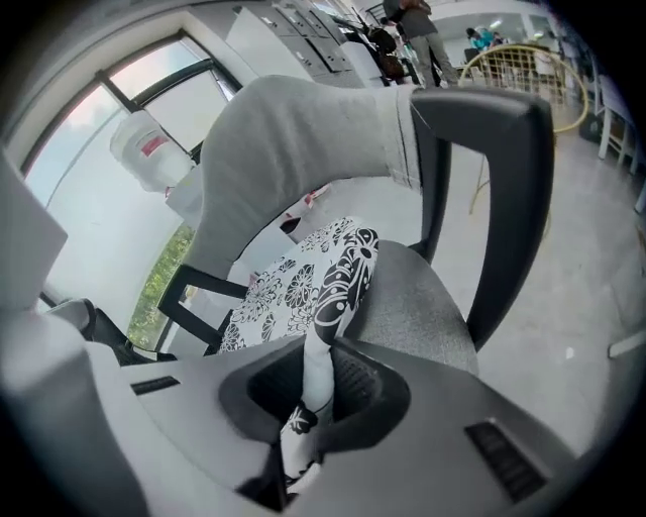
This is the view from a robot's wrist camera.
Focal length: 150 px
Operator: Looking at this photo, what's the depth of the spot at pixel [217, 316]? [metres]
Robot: 1.023 metres
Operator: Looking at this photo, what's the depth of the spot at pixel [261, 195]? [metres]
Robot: 0.324 metres
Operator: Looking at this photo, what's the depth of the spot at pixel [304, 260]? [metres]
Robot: 0.319 metres
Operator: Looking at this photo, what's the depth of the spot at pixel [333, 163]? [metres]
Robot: 0.239 metres
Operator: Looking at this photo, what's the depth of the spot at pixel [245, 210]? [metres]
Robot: 0.337 metres
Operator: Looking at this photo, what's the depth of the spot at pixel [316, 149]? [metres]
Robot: 0.232 metres
